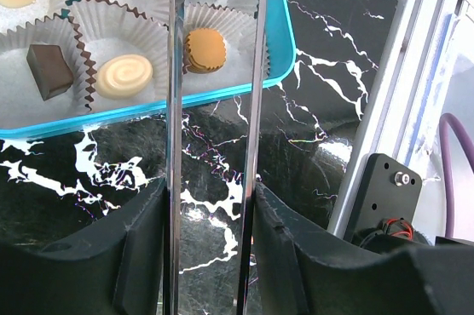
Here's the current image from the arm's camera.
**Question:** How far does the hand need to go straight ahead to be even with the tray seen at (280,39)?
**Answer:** 11.4 centimetres

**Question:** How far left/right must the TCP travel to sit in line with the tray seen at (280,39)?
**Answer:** right: 4.4 centimetres

